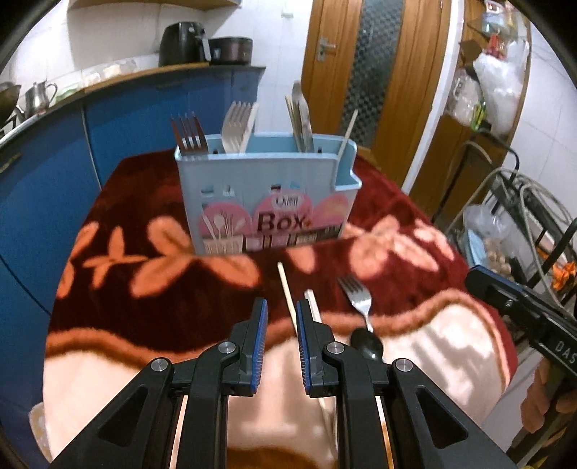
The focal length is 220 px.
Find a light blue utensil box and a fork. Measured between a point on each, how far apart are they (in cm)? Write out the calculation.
Light blue utensil box: at (271, 196), depth ≈ 19.8 cm
Fork: at (185, 135), depth ≈ 13.9 cm
Difference in the image plane ≈ 7.2 cm
Depth difference = 19.8 − 13.9 = 5.9 cm
Total distance = √(difference in the image plane² + depth difference²) = √(7.2² + 5.9²) = 9.3 cm
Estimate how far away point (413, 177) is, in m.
1.311
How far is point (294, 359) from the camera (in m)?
0.165
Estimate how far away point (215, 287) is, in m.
0.203
